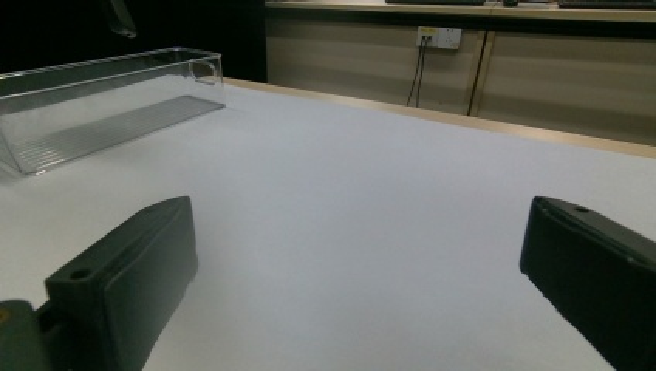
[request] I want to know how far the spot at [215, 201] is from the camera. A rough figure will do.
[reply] About 28 centimeters from the camera.
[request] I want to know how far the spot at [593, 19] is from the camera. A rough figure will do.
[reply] About 105 centimeters from the camera.
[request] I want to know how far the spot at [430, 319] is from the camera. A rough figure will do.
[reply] About 18 centimeters from the camera.
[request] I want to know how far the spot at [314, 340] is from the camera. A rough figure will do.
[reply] About 17 centimeters from the camera.
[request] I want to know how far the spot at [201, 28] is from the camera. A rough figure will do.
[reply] About 117 centimeters from the camera.
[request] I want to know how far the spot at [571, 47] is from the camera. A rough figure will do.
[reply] About 122 centimeters from the camera.
